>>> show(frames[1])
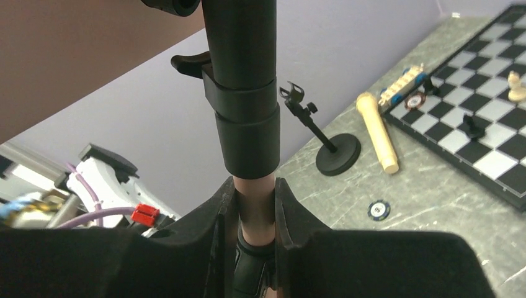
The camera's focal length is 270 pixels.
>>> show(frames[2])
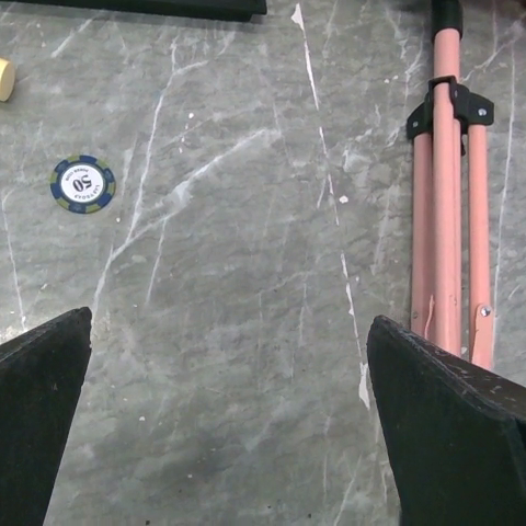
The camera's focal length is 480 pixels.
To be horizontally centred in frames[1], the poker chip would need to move left.
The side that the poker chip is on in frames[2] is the left.
